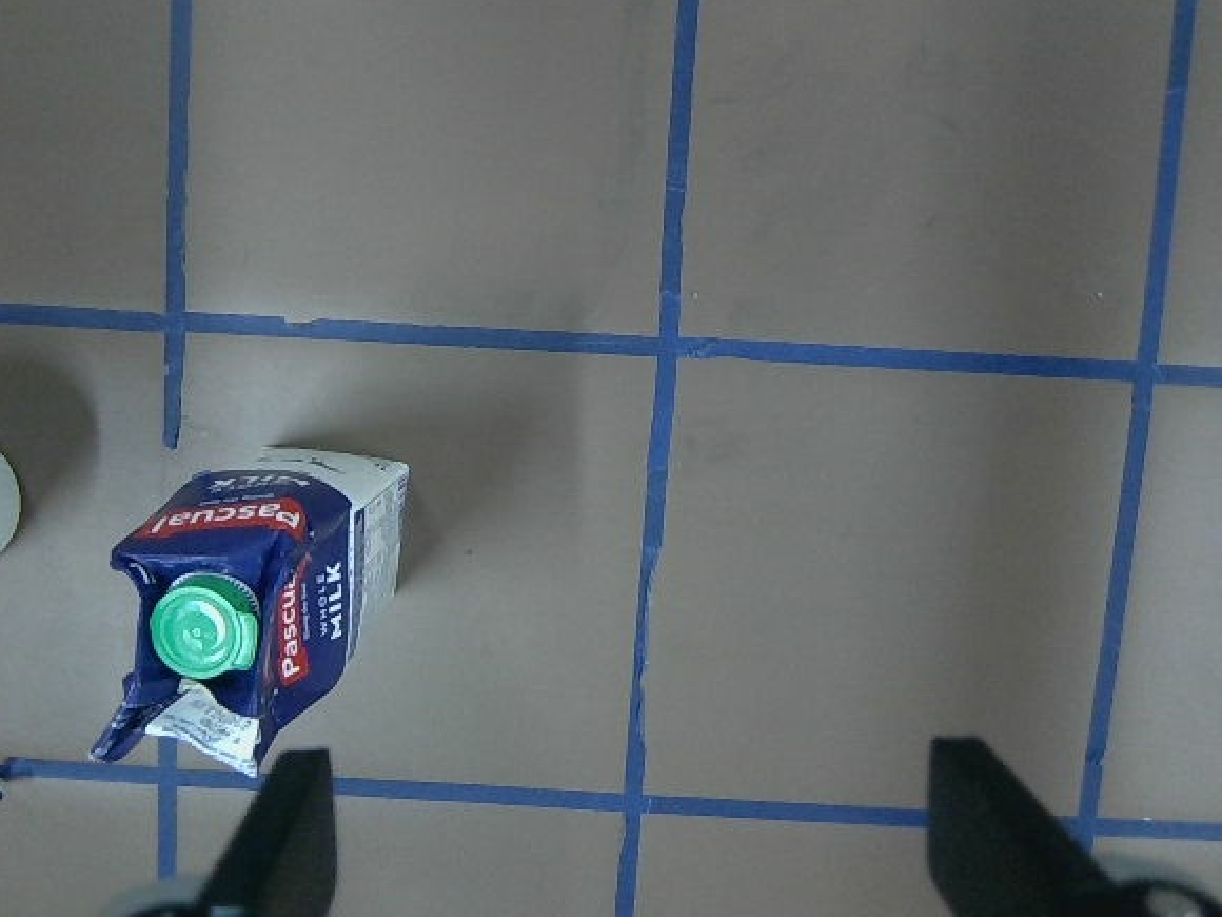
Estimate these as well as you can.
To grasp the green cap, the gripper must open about 3.5 cm.
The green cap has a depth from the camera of 30.4 cm.
